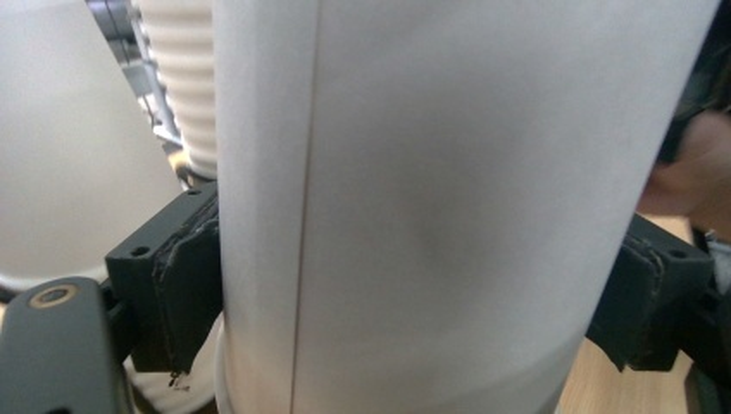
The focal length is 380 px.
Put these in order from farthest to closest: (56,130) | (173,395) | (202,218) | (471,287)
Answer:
(173,395), (56,130), (202,218), (471,287)

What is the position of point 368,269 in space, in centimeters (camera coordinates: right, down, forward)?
(0.0, 0.9, 5.3)

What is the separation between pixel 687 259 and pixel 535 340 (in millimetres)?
31

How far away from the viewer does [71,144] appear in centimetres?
14.6

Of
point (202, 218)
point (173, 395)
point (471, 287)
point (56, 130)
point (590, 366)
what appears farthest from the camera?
point (590, 366)

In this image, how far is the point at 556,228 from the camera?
0.173 feet

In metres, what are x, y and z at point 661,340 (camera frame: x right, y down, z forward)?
(0.055, 0.025, 0.070)

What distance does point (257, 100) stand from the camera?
0.051 meters

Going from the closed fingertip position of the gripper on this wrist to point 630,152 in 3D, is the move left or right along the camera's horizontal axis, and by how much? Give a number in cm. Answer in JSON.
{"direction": "right", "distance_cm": 2.8}

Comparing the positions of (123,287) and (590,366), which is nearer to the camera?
(123,287)

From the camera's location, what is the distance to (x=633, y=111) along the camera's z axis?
0.050 m

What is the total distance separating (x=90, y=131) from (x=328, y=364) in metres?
0.149

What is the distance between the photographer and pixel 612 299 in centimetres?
7.5

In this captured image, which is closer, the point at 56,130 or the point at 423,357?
the point at 423,357

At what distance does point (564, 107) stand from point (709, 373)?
2.12 inches

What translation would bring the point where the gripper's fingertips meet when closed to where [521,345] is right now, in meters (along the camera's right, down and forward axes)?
(0.015, 0.020, -0.052)

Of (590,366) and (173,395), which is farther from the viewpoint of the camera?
(590,366)

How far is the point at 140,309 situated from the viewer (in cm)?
6.8

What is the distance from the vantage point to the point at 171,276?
0.069 meters

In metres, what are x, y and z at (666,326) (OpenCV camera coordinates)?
(0.055, 0.022, 0.068)

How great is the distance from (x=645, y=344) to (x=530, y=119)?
0.054 m

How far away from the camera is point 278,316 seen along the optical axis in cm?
6.0

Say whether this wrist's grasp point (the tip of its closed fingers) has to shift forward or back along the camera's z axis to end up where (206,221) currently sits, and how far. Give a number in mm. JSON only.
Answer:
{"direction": "back", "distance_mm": 32}

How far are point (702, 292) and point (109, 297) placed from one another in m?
0.107

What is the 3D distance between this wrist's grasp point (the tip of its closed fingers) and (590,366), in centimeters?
25.0

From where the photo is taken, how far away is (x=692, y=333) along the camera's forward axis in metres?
0.065
